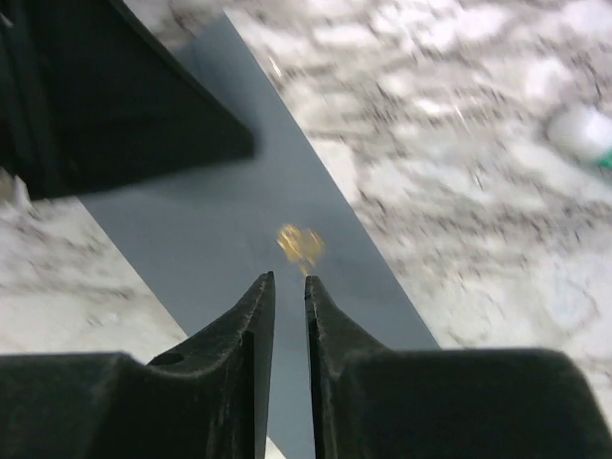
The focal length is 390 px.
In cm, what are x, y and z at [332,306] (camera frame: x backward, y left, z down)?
(-11.0, -0.7, 2.2)

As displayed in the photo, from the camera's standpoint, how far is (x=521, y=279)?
18.5 centimetres

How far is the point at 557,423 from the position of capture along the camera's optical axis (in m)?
0.03

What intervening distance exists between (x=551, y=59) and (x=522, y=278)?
0.10 meters

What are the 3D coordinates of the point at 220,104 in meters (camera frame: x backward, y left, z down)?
(-0.153, 0.034, -0.049)

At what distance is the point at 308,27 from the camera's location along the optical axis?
16.3cm

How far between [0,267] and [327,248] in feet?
0.59

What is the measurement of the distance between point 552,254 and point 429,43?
0.11 meters

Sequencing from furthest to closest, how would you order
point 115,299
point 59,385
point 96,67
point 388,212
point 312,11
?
point 115,299
point 388,212
point 312,11
point 96,67
point 59,385

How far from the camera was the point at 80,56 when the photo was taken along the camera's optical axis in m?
0.12

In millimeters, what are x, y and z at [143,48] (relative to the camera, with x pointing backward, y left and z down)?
(-129, 54, -60)

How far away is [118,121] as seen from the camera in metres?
0.13

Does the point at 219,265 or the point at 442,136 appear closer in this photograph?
the point at 442,136

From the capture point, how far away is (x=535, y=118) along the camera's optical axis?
16.5 cm

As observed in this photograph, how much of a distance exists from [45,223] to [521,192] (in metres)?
0.23

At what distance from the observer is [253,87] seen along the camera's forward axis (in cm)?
17.2

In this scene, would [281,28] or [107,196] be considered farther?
[107,196]

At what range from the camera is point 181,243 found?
0.20 metres

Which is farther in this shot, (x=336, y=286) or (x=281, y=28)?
(x=336, y=286)

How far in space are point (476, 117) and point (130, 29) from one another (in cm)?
13.7

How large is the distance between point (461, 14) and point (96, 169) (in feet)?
0.50

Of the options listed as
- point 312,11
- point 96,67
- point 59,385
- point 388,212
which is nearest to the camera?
point 59,385

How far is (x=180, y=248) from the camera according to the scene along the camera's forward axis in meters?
0.20
